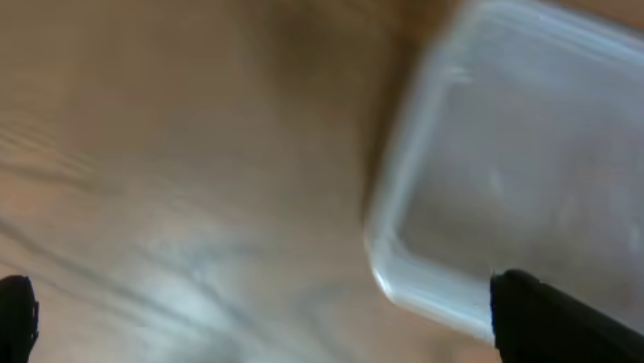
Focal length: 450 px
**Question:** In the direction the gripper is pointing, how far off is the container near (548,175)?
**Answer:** About 0.230 metres

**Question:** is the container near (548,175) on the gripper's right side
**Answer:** Yes

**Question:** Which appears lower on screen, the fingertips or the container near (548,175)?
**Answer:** The fingertips

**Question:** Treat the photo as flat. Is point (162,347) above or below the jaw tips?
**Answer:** Below

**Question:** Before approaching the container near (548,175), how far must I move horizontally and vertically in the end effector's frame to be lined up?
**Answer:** 0.213 metres right / 0.109 metres down

